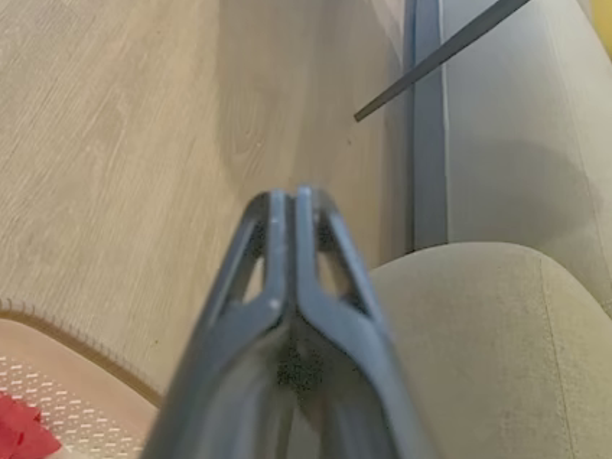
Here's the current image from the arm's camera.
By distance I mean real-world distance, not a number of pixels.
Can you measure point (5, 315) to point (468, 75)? Close to 1108 millimeters.
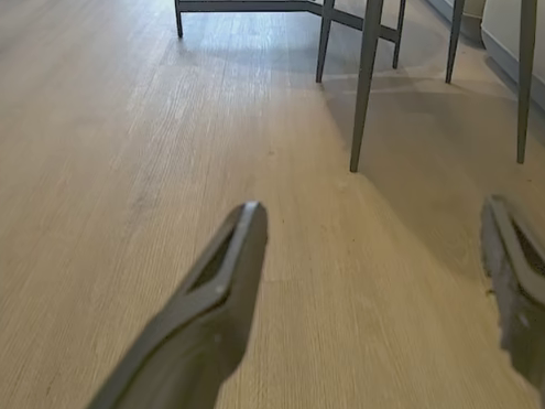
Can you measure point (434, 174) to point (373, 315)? Close to 426 millimeters.
